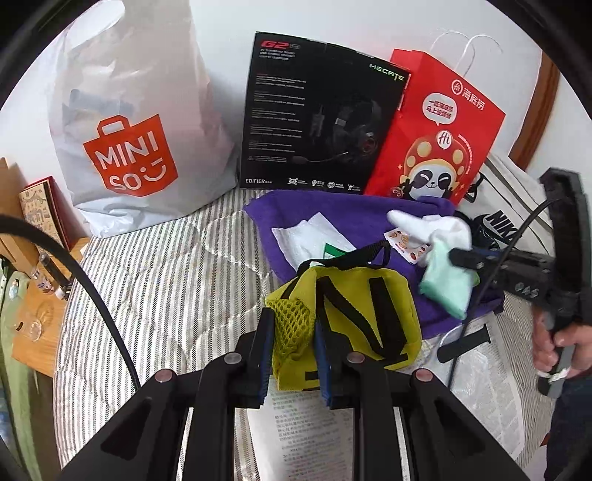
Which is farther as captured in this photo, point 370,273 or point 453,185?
point 453,185

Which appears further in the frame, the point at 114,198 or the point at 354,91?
the point at 354,91

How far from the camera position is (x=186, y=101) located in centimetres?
15.5

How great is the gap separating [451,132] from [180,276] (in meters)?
0.448

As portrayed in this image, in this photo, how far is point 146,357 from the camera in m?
0.164

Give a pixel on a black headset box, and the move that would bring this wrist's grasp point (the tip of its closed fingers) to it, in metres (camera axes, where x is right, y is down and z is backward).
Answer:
(318, 118), offset (0.034, -0.216, -0.127)

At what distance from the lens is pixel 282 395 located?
16.4 centimetres

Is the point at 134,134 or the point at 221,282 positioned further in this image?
the point at 221,282

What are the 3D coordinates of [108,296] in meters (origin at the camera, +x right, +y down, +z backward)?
(-0.206, 0.044, -0.189)

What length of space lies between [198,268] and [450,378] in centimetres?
31.6

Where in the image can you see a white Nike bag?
(507,211)

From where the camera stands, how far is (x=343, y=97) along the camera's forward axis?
0.234 m

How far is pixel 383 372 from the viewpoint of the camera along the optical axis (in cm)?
6.7

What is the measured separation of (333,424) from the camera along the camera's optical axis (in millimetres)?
153

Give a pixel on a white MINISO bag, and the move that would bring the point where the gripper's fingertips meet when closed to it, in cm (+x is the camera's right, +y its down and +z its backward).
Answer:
(130, 129), offset (-13.7, -14.2, -0.1)

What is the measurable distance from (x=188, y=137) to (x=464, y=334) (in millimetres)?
399

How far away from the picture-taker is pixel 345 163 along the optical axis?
318 millimetres

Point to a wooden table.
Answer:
[33, 315]

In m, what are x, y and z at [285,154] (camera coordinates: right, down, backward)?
(-0.011, -0.143, -0.296)

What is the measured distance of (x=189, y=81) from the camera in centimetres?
14.5

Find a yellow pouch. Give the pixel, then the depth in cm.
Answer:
(355, 315), 12.4 cm

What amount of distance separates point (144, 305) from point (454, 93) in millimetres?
498

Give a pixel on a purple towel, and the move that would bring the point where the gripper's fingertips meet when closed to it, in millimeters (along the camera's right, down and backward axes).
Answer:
[355,218], offset (91, -90, -184)
